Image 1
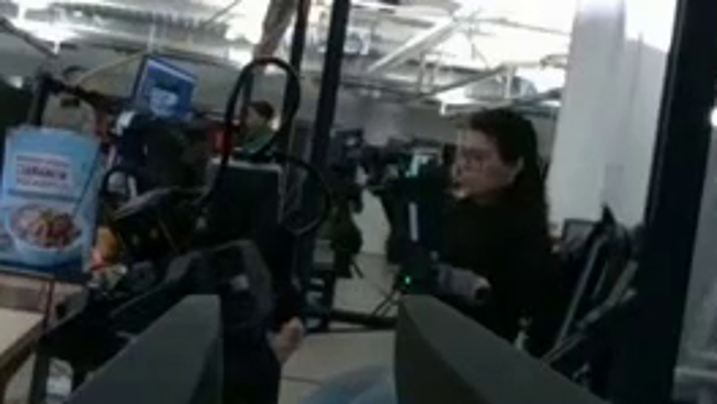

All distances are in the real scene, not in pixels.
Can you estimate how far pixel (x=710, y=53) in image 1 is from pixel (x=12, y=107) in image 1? About 491.7cm.
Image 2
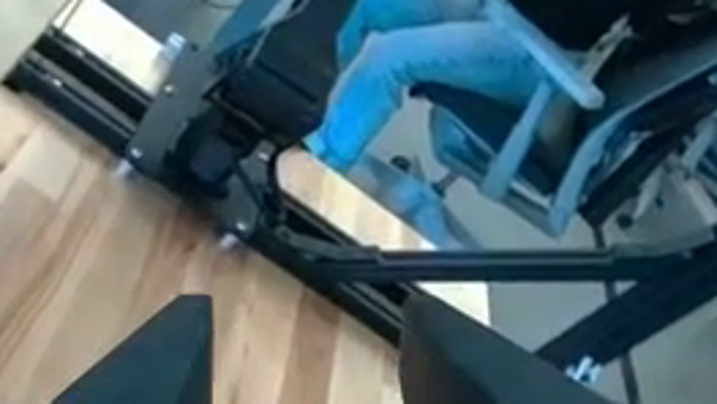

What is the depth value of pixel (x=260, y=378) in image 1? About 74.5cm.
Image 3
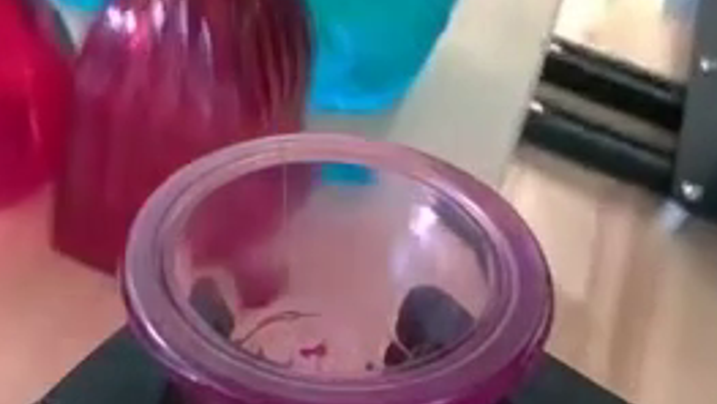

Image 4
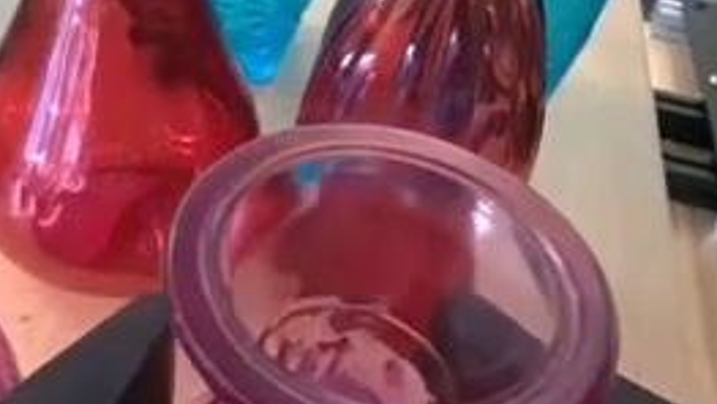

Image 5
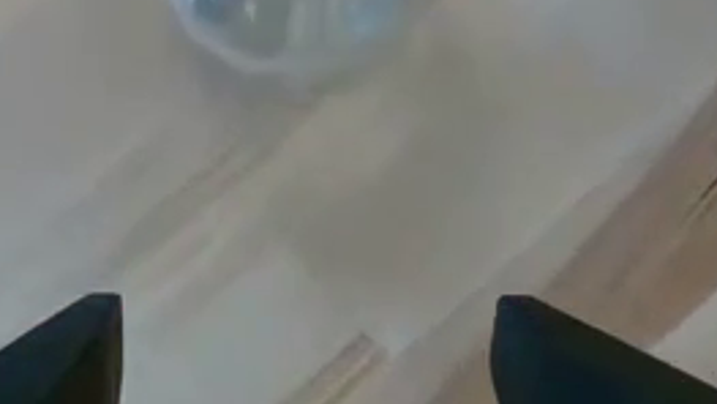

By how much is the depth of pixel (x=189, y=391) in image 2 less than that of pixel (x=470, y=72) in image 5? 15.9cm.
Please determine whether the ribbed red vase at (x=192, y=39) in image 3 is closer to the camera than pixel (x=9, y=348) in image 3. Yes.
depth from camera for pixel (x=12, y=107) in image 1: About 509.4cm.
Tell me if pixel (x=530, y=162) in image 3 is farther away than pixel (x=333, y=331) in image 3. Yes.
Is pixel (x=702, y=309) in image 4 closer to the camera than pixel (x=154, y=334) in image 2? No.
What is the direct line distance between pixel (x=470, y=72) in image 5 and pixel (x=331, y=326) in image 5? About 7.7cm.
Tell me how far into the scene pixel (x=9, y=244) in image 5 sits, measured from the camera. About 22.5cm.
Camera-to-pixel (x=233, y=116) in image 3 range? About 18.3cm.
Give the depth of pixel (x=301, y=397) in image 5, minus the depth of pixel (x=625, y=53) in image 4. -8.3cm.
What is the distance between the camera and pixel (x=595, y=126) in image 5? About 24.5cm.
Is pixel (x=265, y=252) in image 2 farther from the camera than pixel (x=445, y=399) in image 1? Yes.
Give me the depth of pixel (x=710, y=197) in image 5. About 25.1cm.
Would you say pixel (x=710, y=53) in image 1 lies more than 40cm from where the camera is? Yes.
